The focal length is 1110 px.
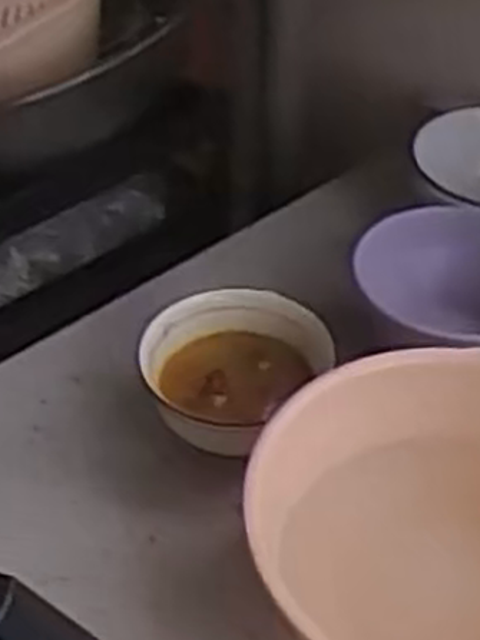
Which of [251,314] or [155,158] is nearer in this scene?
[251,314]

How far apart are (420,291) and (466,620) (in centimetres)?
22.2

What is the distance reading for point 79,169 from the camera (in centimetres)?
81.0

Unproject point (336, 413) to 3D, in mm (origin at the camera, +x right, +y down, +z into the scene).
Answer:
(55, 53, 647)

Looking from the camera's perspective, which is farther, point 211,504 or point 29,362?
point 29,362

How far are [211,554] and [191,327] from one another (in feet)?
0.51

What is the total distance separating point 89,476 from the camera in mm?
711

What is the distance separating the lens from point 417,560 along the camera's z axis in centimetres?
65.6

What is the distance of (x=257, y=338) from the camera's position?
742 mm

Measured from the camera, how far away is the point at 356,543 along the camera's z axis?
0.66m

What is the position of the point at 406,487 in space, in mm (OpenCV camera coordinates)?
(96, 97, 657)

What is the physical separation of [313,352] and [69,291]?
224mm

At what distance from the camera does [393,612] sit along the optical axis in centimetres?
65.4

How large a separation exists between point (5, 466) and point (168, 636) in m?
0.17

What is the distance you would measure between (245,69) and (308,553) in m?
0.47

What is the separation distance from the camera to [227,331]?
2.444 ft

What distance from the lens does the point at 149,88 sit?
0.84m

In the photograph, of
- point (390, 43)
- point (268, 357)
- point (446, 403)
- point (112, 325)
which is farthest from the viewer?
point (390, 43)

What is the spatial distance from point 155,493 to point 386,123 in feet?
1.38

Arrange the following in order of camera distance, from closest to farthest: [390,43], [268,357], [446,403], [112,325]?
[446,403] < [268,357] < [112,325] < [390,43]

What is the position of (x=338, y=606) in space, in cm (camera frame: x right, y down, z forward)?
(5.6, 16.4, 65.1)

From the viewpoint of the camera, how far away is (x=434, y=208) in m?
0.78

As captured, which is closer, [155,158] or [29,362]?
[29,362]
